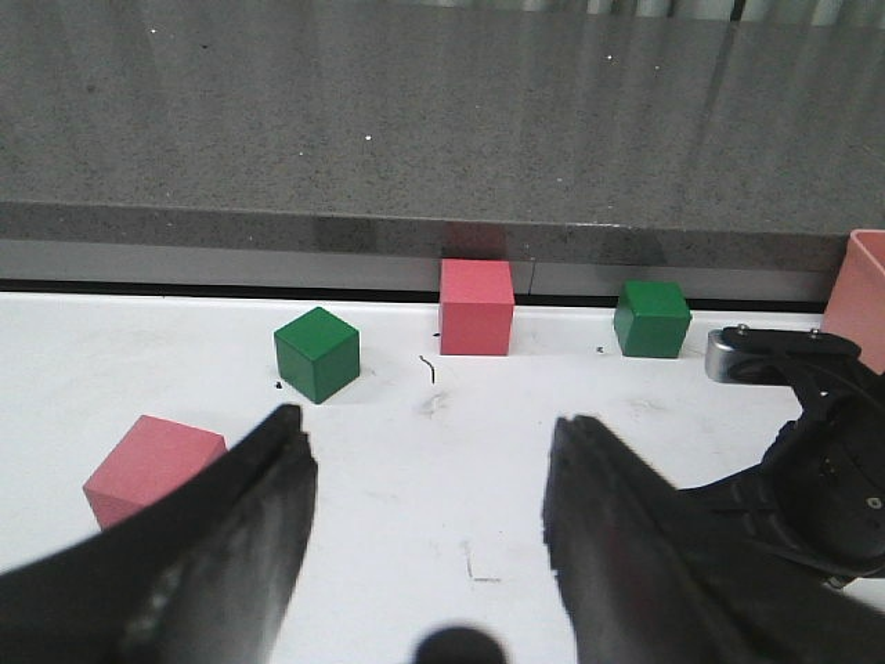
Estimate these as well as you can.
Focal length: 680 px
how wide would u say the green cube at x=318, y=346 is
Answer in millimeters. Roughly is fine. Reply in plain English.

The breadth of the green cube at x=318, y=346 is about 75 millimeters.

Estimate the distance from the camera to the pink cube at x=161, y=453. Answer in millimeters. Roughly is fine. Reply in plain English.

The z-distance from the camera to the pink cube at x=161, y=453 is 422 millimeters.

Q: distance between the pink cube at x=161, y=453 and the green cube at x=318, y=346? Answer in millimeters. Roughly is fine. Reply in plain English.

In the real scene, the pink cube at x=161, y=453 and the green cube at x=318, y=346 are separated by 138 millimeters, point to point.

